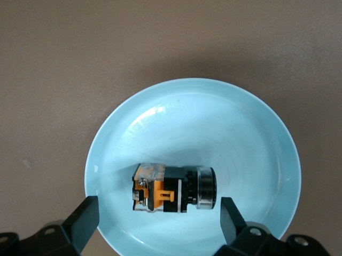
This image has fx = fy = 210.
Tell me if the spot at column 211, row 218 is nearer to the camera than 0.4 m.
yes
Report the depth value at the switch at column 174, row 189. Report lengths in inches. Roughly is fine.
The depth is 6 in.
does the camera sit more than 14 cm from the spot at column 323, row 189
yes
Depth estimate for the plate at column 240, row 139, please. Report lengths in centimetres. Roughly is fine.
Somewhere near 18 cm.
